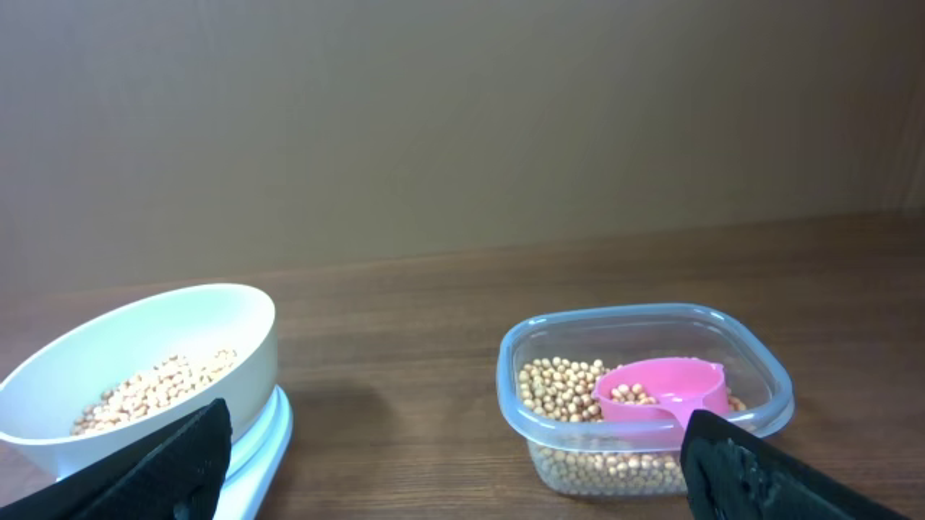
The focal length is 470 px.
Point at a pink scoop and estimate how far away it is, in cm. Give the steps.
Position in the image: (682, 380)
Edges: (596, 387), (726, 395)
Span in the image = sqrt((726 - 596)^2 + (395 - 387)^2) = 130 px
True span: about 7.6 cm
Distance from the camera = focal length * true span / span in the image = 470 * 7.6 / 130 = 27.5 cm
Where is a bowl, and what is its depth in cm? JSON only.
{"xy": [197, 319], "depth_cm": 38.3}
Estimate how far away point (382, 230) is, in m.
0.63
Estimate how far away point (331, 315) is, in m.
0.53
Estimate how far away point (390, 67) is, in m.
0.54
